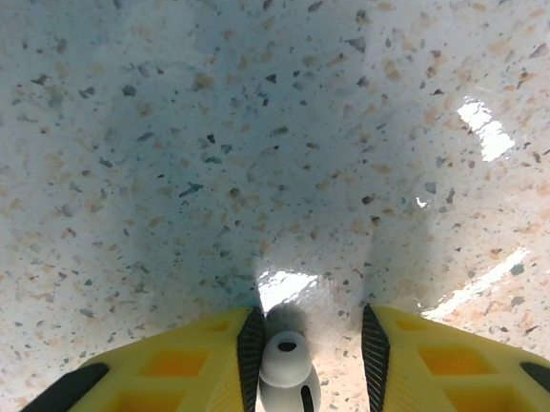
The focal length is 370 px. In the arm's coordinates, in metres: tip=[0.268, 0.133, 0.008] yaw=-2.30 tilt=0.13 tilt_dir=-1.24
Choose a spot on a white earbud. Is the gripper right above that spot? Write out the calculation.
White earbud: pixel (284, 364)
Going straight down, the gripper lands at: (311, 325)
Offset right in the image ≈ -0.007 m
Offset up in the image ≈ -0.002 m
Image right, in the arm's axes = (cos(yaw), sin(yaw)) = (cos(-2.30), sin(-2.30)) = (-0.666, -0.746)
Image up, in the arm's axes = (-sin(yaw), cos(yaw)) = (0.746, -0.666)
Move = offset right · image right + offset up · image up = -0.007 · (-0.666, -0.746) + (-0.002) · (0.746, -0.666) = (0.003, 0.007) m
New position = tip + move = (0.268, 0.133) + (0.003, 0.007) = (0.271, 0.140) m
Distance to move = √(0.003² + 0.007²) = 0.008 m
Lined up (within 0.02 m)? 0.008 < 0.02, so yes
